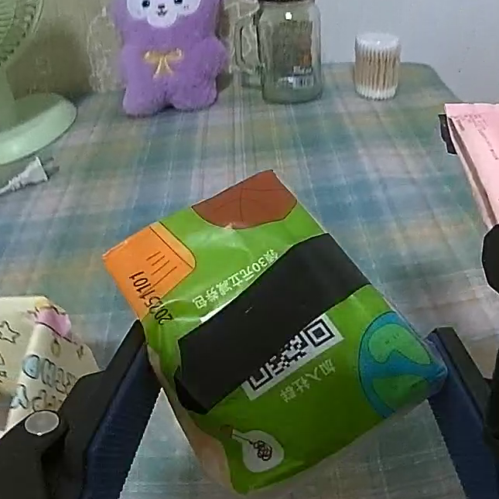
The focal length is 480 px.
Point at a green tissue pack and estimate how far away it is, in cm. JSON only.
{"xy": [271, 331], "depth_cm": 10.0}
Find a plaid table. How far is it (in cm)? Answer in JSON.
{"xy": [285, 145], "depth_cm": 48.6}
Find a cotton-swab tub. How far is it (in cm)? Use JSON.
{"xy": [377, 66], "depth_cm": 54.2}
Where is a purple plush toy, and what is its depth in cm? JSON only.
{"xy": [169, 29], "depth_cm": 51.2}
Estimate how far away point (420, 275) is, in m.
0.333
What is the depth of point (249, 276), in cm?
10.8
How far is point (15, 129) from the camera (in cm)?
52.5
